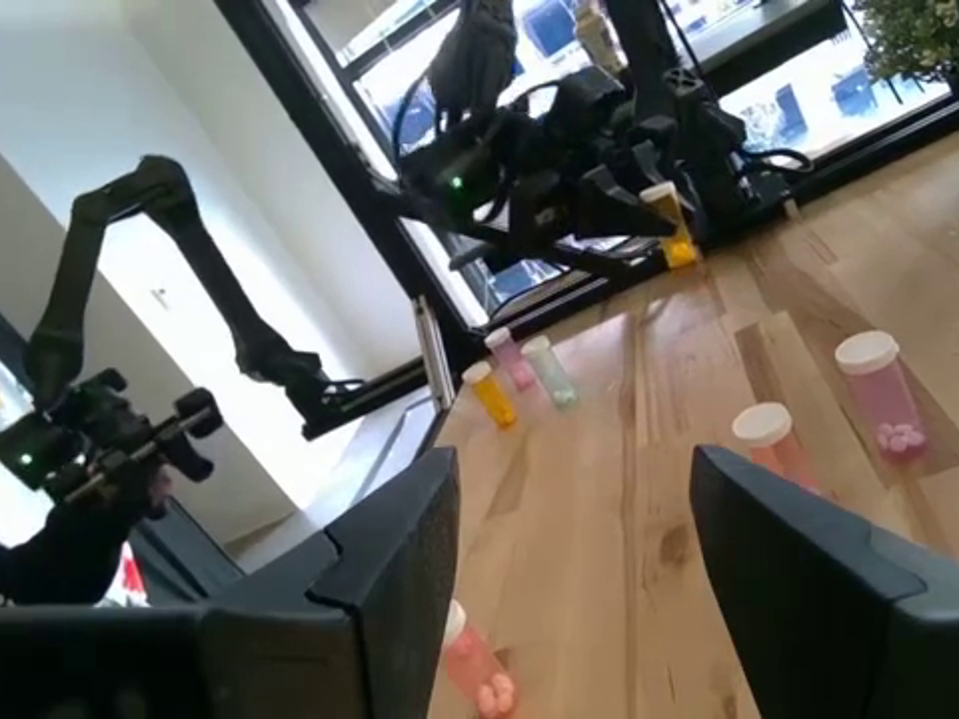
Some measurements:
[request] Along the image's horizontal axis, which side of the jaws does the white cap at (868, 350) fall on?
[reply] Right
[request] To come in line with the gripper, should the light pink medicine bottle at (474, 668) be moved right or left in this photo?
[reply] Right
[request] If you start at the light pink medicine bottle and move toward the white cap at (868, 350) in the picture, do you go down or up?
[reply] Up
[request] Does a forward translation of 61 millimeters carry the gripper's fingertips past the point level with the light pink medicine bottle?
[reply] Nope
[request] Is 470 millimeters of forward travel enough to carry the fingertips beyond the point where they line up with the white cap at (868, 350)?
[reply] Yep
